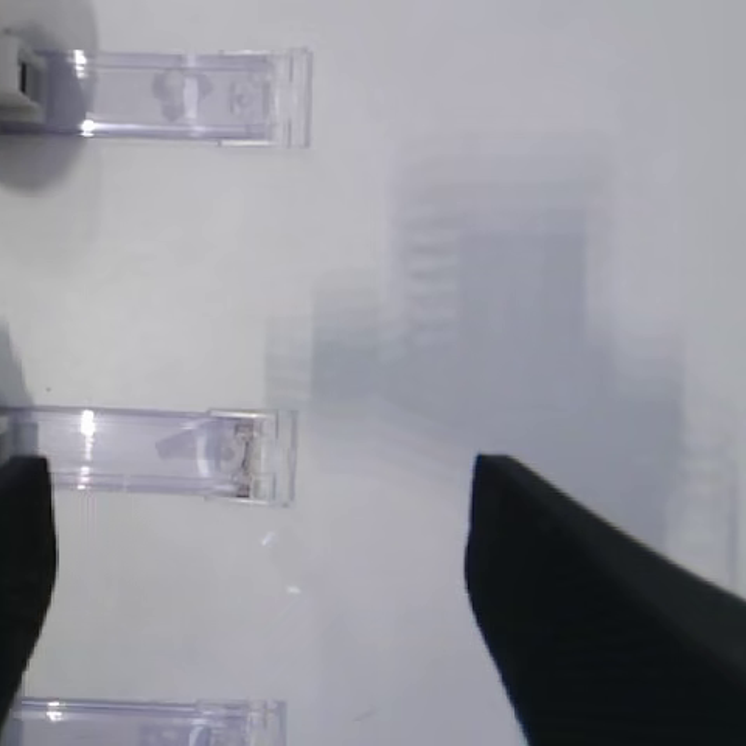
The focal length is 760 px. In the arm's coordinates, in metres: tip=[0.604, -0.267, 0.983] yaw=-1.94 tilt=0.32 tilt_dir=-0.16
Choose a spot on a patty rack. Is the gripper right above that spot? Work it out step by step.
Patty rack: pixel (135, 451)
Spot straight below the gripper: (289, 379)
Error right in the image ≈ -0.065 m
Error up in the image ≈ -0.032 m
Image right, in the arm's axes = (cos(yaw), sin(yaw)) = (cos(-1.94), sin(-1.94)) = (-0.361, -0.933)
Image up, in the arm's axes = (-sin(yaw), cos(yaw)) = (0.933, -0.361)
Move = error right · image right + error up · image up = -0.065 · (-0.361, -0.933) + (-0.032) · (0.933, -0.361) = (-0.006, 0.072) m
Goal = tip + move = (0.604, -0.267) + (-0.006, 0.072) = (0.598, -0.195) m
Length of the move = √((-0.006)² + 0.072²) = 0.072 m
Lined up (within 0.02 m)? 0.072 ≥ 0.02, so no
